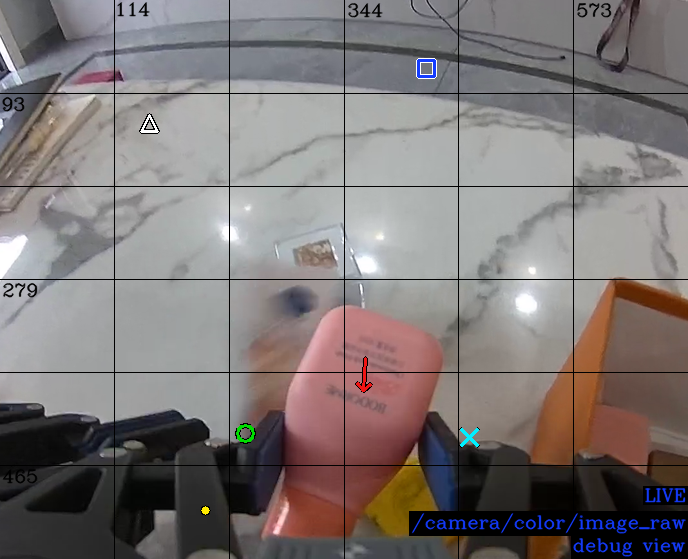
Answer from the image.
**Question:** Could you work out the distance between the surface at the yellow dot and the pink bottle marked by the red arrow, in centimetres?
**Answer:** 6.8

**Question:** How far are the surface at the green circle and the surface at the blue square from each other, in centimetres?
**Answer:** 131.4

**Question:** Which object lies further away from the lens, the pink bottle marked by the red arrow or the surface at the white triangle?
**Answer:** surface at the white triangle

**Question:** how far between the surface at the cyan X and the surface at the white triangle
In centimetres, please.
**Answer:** 48.8

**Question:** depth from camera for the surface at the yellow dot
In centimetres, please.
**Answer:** 6.8

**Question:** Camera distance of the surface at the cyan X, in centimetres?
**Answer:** 26.5

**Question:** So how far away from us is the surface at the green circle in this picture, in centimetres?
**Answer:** 28.1

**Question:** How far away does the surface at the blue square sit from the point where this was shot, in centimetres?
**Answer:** 133.3

